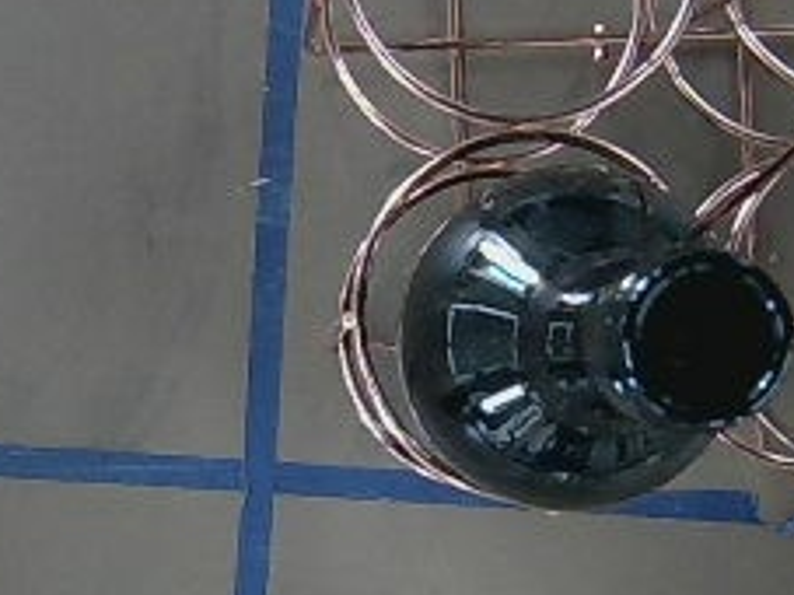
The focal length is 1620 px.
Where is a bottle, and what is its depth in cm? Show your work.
Location: (554, 288)
Edges: (480, 485), (670, 220)
Size in pixels = √((670 − 480)² + (485 − 220)²) = 326 px
True size ≈ 6.6 cm
Depth = focal length × true size / size in pixels = 1620 × 6.6 / 326 = 32.8 cm
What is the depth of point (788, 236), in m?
0.49
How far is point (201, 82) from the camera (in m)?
0.48
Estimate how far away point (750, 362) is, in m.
0.24
